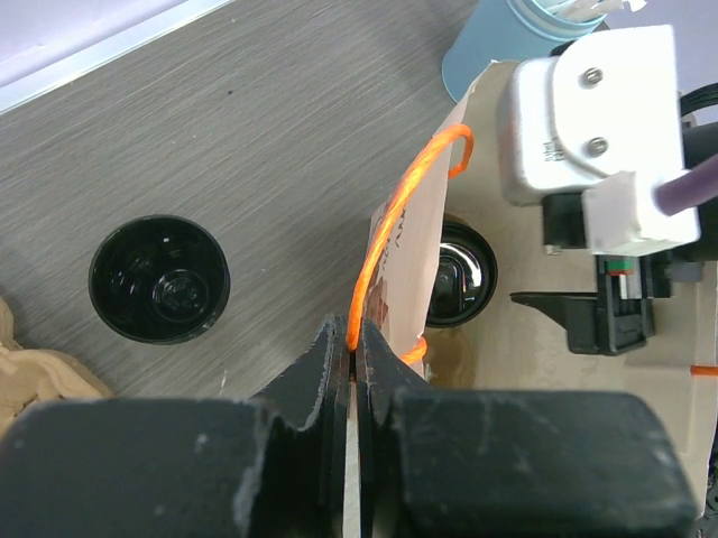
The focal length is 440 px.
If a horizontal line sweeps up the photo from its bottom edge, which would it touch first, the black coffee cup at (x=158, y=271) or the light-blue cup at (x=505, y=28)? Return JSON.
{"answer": "the black coffee cup"}

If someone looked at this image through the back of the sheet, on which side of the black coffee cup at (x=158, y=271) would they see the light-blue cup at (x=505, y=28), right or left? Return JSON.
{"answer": "left"}

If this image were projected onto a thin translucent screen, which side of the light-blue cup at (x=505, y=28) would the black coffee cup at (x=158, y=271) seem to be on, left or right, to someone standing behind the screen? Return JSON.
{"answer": "right"}

